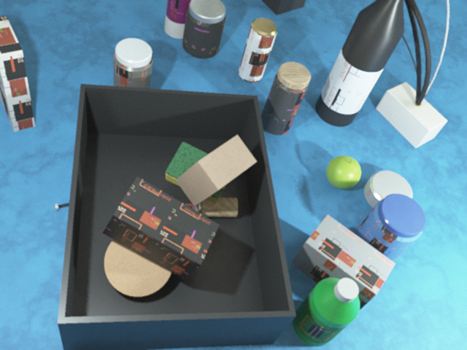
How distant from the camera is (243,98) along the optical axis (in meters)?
0.891

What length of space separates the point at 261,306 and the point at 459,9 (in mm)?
1098

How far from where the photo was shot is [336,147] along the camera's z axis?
1.032 m

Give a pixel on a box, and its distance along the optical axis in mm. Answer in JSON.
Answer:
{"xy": [343, 259], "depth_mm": 789}

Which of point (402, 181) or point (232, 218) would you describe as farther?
point (402, 181)

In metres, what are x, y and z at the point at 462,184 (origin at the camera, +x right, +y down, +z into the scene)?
(0.467, 0.020, 1.041)

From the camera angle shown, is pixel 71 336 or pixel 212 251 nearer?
pixel 71 336

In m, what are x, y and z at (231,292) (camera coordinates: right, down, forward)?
(-0.003, 0.184, 0.802)

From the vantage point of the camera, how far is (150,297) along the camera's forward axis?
77.0 cm

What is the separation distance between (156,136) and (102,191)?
0.155m

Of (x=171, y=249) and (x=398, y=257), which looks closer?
(x=171, y=249)

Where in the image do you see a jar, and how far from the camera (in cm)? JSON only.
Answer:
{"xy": [133, 63], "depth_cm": 86.5}

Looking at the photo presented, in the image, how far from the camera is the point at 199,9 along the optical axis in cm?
102.6

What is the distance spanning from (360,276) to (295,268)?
0.382ft

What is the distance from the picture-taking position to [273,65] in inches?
44.82

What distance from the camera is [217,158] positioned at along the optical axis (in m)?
0.744

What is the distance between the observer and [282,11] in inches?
49.18

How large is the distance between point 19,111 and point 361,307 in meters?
0.652

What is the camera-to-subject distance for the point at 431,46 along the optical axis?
130.4 cm
